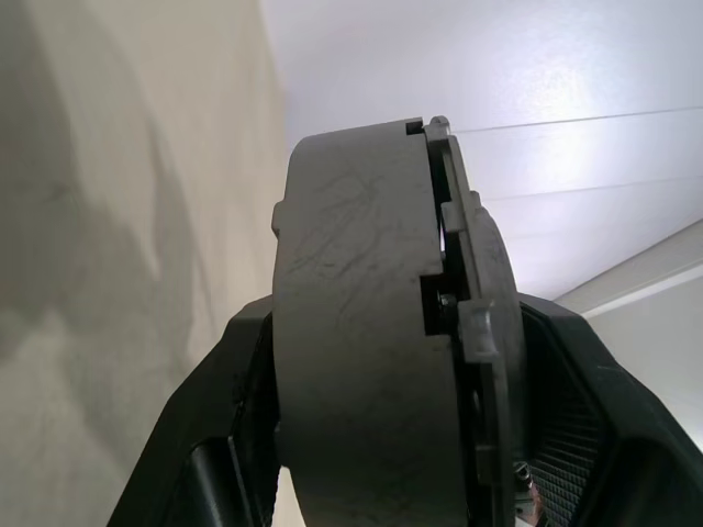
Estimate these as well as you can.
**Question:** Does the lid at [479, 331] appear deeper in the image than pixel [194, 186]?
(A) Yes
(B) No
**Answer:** B

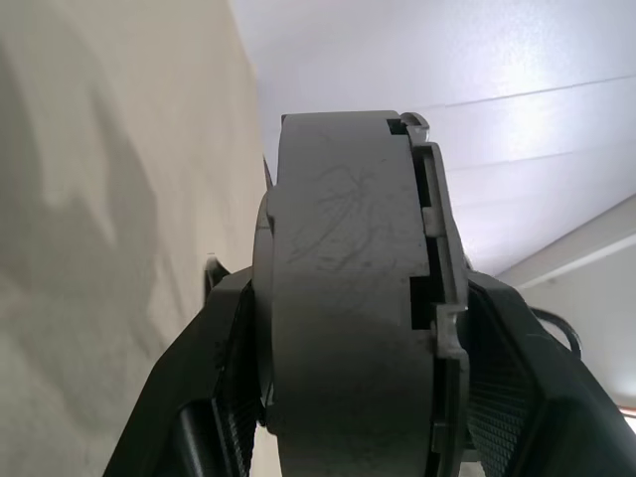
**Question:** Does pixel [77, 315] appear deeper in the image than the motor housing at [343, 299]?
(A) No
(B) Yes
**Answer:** B

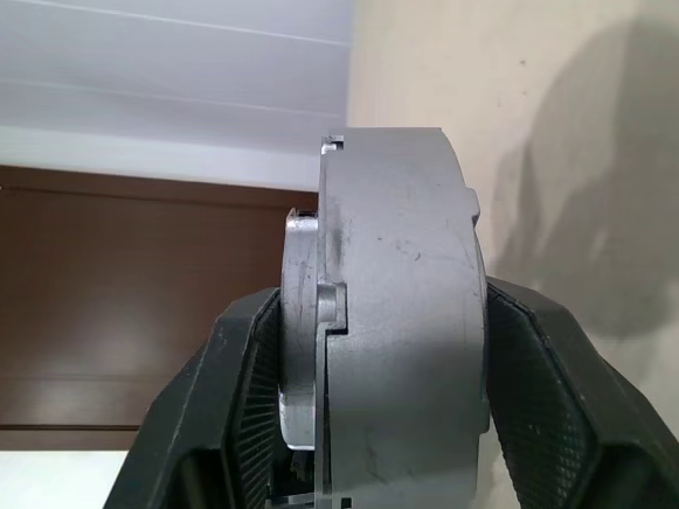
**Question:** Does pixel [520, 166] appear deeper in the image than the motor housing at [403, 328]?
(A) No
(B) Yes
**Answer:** B

